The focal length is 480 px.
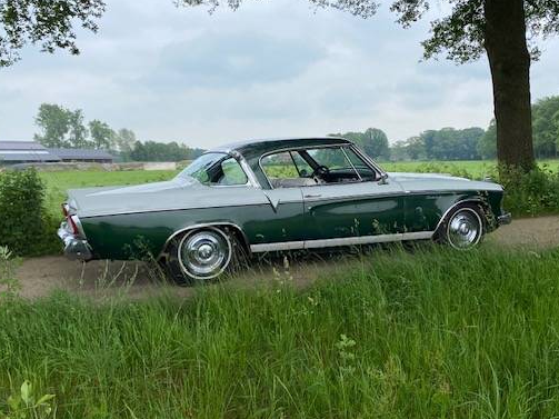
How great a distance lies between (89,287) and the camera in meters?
4.72

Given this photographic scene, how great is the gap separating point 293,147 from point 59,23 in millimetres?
6537

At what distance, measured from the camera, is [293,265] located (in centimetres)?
525

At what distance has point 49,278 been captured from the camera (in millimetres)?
5202

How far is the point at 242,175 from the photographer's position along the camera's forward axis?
4.81 m

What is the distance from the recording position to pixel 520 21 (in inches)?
374

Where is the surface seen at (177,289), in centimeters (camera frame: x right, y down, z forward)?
(-93, 73, 437)

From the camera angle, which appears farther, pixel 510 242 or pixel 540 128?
pixel 540 128

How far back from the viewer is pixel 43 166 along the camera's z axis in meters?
6.85

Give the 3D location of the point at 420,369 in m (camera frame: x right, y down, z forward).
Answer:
(0.75, 0.85, 2.51)

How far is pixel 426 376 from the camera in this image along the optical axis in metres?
2.45

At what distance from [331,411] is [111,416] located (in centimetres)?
101

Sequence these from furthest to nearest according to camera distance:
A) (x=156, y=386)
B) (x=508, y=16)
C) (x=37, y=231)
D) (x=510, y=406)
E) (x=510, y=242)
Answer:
(x=508, y=16) → (x=37, y=231) → (x=510, y=242) → (x=156, y=386) → (x=510, y=406)

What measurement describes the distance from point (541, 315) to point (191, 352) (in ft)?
7.31

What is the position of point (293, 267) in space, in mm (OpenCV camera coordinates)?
(157, 626, 5151)

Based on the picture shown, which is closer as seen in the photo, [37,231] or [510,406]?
[510,406]

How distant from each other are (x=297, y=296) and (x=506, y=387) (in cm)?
164

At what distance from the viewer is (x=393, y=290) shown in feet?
12.2

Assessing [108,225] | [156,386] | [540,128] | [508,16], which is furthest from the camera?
[540,128]

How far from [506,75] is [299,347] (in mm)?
8760

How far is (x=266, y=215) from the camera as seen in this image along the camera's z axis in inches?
183

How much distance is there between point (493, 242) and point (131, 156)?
75.1 ft
